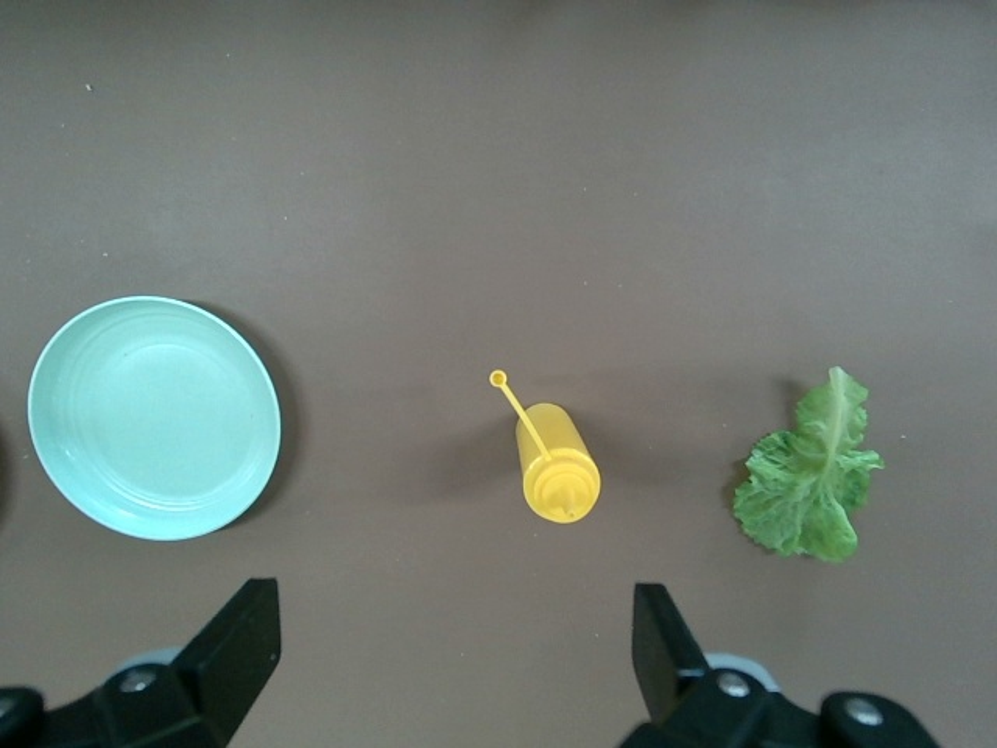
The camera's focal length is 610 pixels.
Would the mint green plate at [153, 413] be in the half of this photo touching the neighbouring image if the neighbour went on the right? No.
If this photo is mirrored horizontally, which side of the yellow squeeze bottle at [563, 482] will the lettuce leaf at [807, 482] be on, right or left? Left.
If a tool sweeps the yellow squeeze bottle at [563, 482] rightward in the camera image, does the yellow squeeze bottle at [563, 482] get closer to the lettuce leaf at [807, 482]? Yes.
